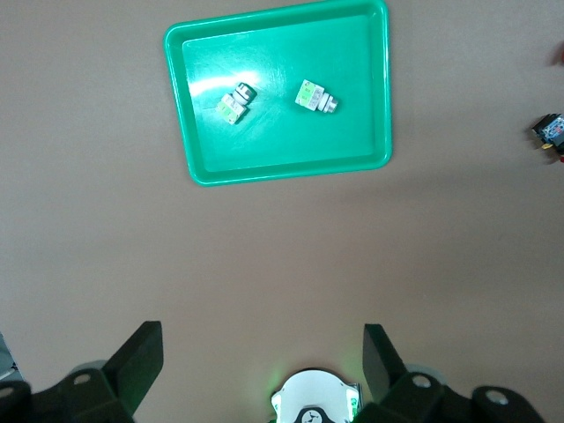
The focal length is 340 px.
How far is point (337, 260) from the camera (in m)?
0.640
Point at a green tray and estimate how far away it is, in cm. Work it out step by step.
Position in the image: (282, 132)
Edge pixels: (175, 102), (390, 80)
Size in the image = sqrt((390 - 175)**2 + (102 - 80)**2) = 216 px
Physical size ~ 33.9 cm
Distance from the camera = focal length * physical size / size in the image = 340 * 33.9 / 216 = 53.4 cm
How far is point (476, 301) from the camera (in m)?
0.653
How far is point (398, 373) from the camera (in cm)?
11.4
